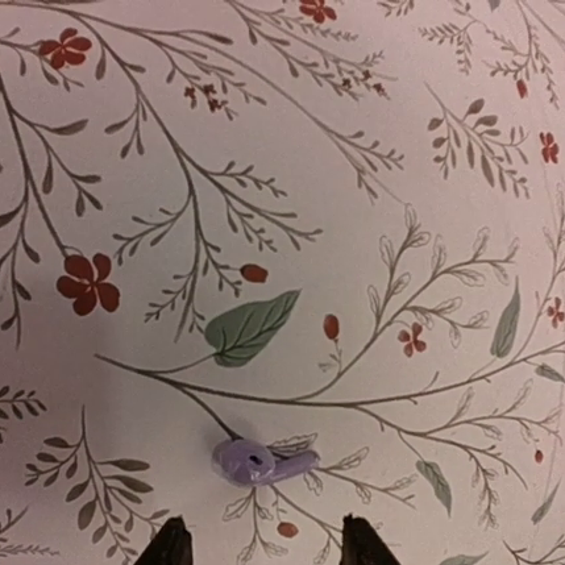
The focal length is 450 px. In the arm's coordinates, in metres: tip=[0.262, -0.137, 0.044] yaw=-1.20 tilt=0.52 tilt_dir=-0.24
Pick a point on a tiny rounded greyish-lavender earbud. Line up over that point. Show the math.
Tiny rounded greyish-lavender earbud: at (245, 461)
Spot straight below the gripper: (224, 471)
Gap right in the picture ≈ 0.006 m
Gap up in the picture ≈ 0.003 m
Picture right, in the arm's axes = (cos(yaw), sin(yaw)) = (cos(-1.20), sin(-1.20)) = (0.362, -0.932)
Picture up, in the arm's axes = (-sin(yaw), cos(yaw)) = (0.932, 0.362)
Move = gap right * picture right + gap up * picture up = 0.006 * (0.362, -0.932) + 0.003 * (0.932, 0.362) = (0.005, -0.005) m
Target = tip + move = (0.262, -0.137) + (0.005, -0.005) = (0.267, -0.142) m
Length of the move = sqrt(0.005^2 + (-0.005)^2) = 0.007 m
Lined up already (within 0.02 m)? 0.007 < 0.02, so yes
